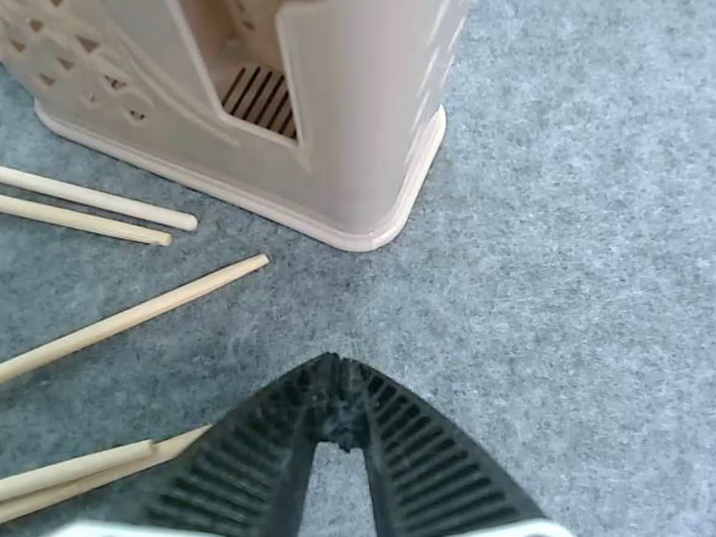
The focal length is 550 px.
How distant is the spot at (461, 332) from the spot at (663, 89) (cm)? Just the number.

12.3

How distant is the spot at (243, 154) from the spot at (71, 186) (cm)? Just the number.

7.3

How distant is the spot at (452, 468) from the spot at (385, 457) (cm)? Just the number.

1.2

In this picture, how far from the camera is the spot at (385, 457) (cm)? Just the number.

9.7

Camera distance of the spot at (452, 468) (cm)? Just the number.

9.4

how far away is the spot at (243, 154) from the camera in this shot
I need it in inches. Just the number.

6.1

